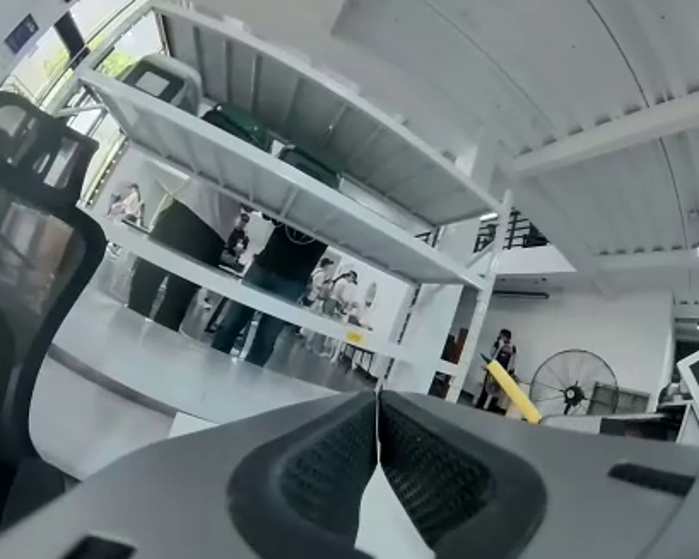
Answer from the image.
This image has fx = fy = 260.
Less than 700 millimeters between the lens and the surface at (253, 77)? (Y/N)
N.
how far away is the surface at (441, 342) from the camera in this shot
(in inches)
67.2 inches.
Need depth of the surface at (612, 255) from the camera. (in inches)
103.9 inches.
